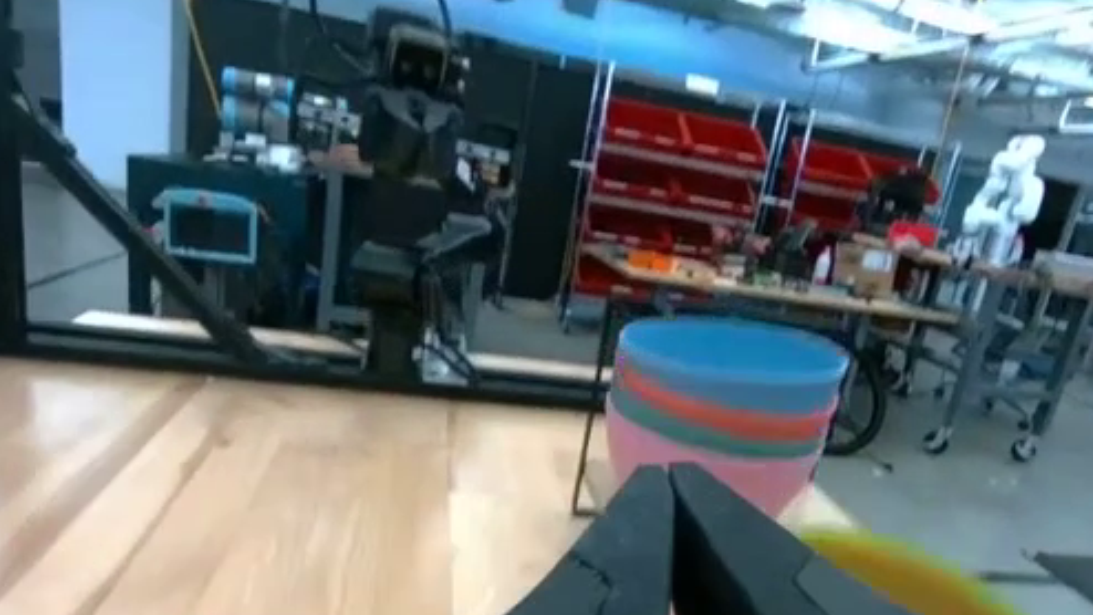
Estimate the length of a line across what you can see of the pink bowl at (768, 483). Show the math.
Physical size ≈ 12.5 cm
Edges: (609, 440), (802, 488)
Size in pixels = √((802 − 609)² + (488 − 440)²) = 199 px
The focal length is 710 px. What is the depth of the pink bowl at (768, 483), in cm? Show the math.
Depth = focal length × physical size / size in pixels = 710 × 12.5 / 199 = 44.6 cm
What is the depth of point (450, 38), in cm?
59.6
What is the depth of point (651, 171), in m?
4.719
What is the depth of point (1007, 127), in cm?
522.9
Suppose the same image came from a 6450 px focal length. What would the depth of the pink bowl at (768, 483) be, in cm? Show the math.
Depth = focal length × physical size / size in pixels = 6450 × 12.5 / 199 = 405.2 cm
